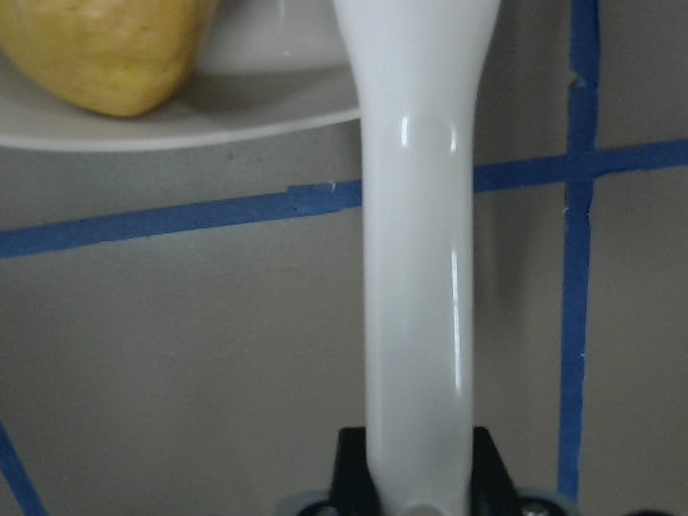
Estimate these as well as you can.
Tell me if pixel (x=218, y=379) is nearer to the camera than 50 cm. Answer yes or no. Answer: yes
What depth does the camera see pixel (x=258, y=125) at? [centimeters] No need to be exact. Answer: Pixel (x=258, y=125) sits about 18 cm away.
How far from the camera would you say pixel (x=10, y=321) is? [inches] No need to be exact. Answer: It's roughly 9 in from the lens.
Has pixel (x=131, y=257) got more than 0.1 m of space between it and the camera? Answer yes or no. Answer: yes
